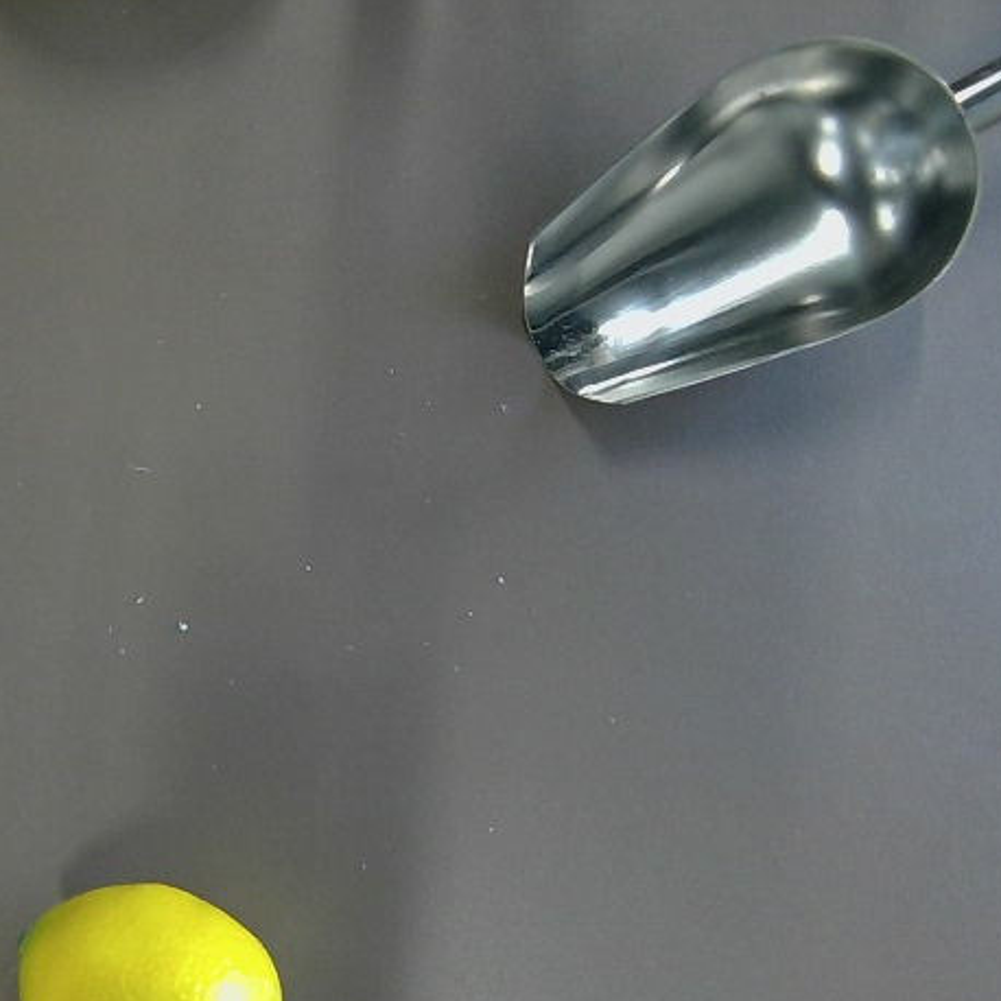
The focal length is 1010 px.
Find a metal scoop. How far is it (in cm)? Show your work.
Location: (750, 224)
Edge pixels: (751, 65), (856, 329)
Span in pixels = √((856 − 751)² + (329 − 65)²) = 284 px
Real span ≈ 9.6 cm
Distance = focal length × real span / span in pixels = 1010 × 9.6 / 284 = 34.1 cm
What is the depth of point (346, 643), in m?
0.37
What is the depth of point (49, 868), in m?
0.38
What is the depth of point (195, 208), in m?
0.40
